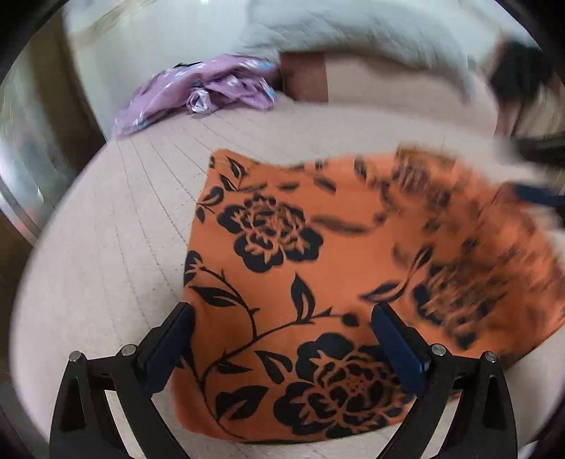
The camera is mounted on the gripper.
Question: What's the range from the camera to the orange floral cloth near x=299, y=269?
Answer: 14.3 cm

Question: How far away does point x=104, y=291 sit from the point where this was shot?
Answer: 16.0 cm

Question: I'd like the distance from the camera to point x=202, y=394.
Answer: 9.0 cm

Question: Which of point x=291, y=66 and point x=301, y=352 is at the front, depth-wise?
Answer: Point x=301, y=352

